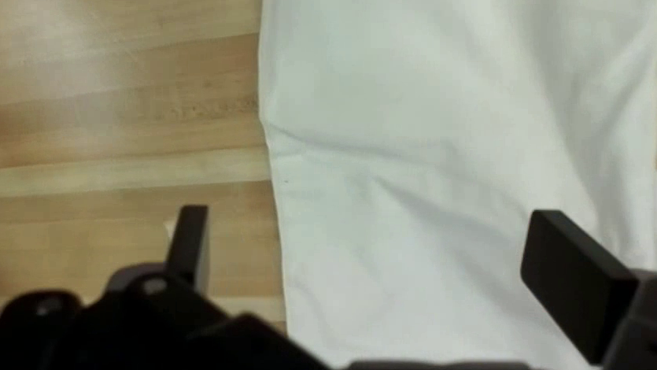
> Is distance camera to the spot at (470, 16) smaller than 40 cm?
Yes.
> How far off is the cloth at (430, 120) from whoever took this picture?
37.0 cm.
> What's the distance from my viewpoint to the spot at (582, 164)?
37.4 cm.
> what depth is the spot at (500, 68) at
34.9 cm.
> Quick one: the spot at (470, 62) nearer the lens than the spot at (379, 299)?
Yes.
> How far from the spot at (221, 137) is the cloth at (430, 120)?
13.9 cm.
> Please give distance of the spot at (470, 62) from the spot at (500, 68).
1.7 cm.
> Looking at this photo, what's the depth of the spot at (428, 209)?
40.2 cm.
